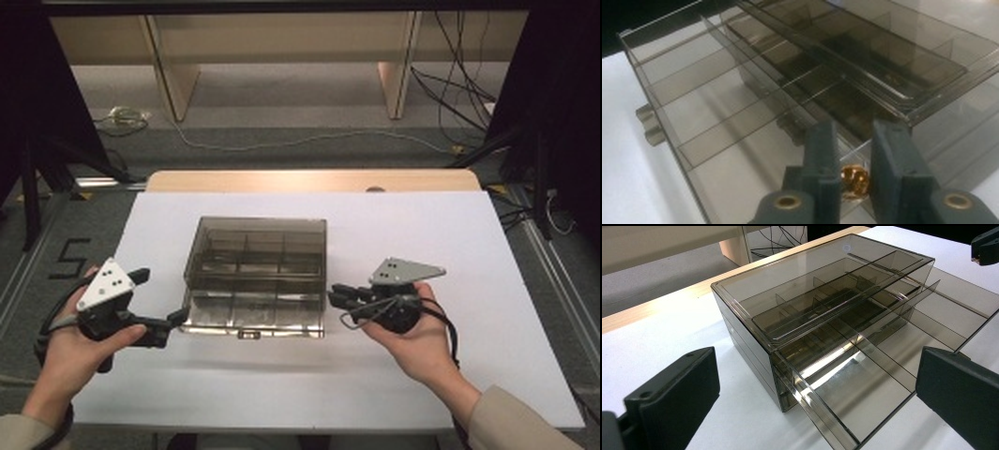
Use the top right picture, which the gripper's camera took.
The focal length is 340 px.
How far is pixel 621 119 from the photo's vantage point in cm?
34.3

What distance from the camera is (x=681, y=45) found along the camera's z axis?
11.57 inches

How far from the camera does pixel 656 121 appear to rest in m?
0.196

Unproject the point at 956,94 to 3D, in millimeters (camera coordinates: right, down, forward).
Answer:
(67, -7, 141)

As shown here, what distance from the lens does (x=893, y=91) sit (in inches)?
5.74

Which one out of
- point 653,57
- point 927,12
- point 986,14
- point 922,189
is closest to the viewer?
point 922,189

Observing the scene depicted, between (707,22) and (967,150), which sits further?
(707,22)

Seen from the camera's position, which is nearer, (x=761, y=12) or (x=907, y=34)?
(x=761, y=12)

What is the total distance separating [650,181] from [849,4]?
0.808 ft

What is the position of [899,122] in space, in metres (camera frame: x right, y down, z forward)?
(0.041, 0.005, 0.137)

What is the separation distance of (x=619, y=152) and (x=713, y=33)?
0.136 m

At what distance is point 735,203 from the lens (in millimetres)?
245

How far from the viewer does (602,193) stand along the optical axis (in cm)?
27.5

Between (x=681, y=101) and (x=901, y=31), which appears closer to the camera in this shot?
(x=901, y=31)

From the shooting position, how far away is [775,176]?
10.09 inches

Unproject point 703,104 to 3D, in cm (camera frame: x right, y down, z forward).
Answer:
(-9.6, -0.7, 34.1)

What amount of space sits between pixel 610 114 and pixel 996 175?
35.5cm

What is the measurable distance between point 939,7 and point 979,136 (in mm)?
121

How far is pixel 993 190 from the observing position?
0.702 feet

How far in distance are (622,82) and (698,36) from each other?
5.97 inches

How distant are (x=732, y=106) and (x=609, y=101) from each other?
0.144 meters

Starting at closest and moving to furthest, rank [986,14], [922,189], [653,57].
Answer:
[922,189] → [986,14] → [653,57]

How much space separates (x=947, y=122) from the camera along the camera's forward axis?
0.485ft
